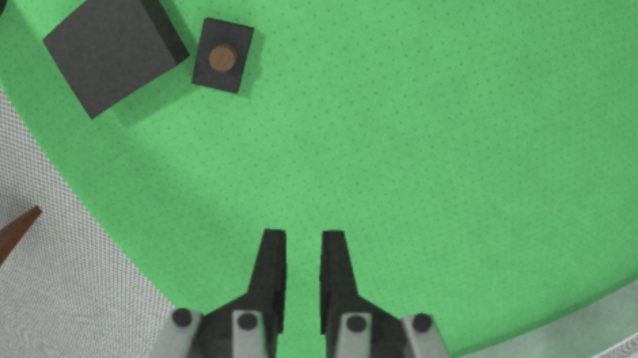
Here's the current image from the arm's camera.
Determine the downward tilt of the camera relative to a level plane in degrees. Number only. 58
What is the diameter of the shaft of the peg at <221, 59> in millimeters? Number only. 24
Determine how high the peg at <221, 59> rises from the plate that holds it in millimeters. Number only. 14
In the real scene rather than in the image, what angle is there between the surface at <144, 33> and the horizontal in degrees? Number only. 0
